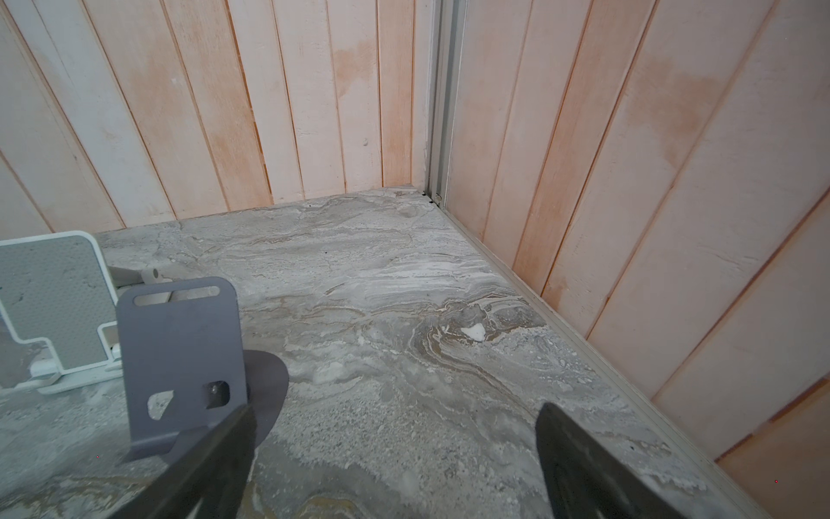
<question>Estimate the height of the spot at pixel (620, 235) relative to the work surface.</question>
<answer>0.066 m.</answer>
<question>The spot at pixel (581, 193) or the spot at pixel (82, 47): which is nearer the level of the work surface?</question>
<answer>The spot at pixel (581, 193).</answer>
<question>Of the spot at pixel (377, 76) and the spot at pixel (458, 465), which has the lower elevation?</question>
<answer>The spot at pixel (458, 465).</answer>
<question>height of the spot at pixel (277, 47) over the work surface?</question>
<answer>0.193 m.</answer>
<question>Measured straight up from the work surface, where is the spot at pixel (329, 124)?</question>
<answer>0.099 m.</answer>
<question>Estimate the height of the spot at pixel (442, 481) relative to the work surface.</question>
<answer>0.000 m.</answer>
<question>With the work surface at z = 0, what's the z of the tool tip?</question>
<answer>0.110 m.</answer>
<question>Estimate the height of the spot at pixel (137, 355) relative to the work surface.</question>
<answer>0.075 m.</answer>
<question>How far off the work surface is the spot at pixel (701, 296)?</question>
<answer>0.055 m.</answer>
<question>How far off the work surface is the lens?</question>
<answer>0.206 m.</answer>
